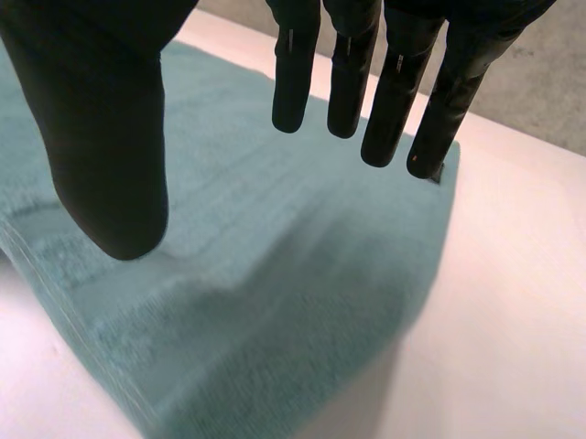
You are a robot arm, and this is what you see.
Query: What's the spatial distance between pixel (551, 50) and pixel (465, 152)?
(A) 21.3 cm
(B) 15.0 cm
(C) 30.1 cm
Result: A
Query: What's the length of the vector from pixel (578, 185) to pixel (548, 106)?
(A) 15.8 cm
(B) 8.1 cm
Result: A
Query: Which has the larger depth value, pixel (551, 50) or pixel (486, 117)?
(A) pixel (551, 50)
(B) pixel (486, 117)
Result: B
